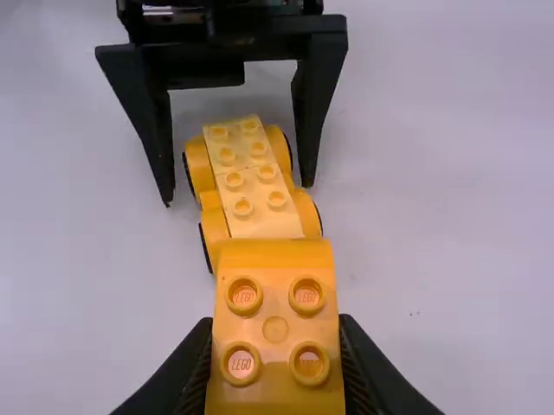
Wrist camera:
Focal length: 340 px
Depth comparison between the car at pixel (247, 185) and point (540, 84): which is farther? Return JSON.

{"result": "point (540, 84)"}

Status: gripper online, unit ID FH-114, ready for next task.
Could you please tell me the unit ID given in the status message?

The unit ID is FH-114.

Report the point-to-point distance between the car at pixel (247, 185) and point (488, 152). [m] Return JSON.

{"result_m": 0.178}

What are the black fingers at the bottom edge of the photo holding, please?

An orange studded block

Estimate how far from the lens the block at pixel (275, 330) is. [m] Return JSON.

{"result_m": 0.082}

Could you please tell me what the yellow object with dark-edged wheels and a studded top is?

A toy car base

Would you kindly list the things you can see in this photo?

There is a yellow studded toy car base, an orange block with four studs, black gripper fingers at the top and bottom, and a pale surface.

